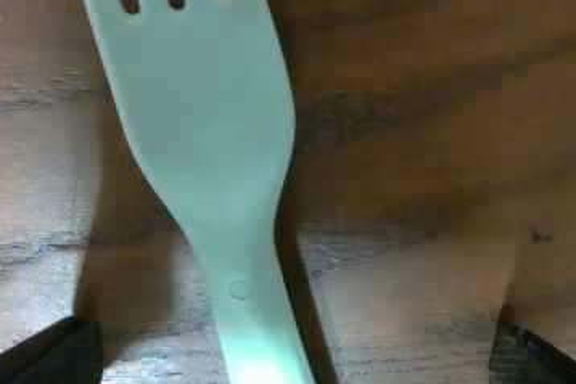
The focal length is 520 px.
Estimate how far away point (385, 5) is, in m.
0.07
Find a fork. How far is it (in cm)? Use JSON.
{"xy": [193, 63], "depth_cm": 7.7}
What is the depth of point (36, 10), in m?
0.08
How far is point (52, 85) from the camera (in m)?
0.08
